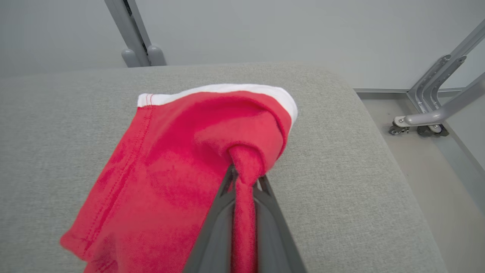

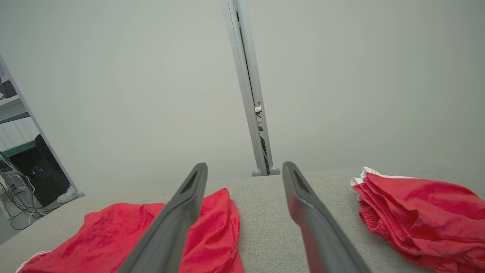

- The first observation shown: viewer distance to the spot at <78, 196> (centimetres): 16.7
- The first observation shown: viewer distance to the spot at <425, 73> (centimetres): 69.1
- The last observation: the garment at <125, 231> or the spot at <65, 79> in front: garment at <125, 231>
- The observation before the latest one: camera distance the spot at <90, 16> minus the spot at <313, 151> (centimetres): 21.9
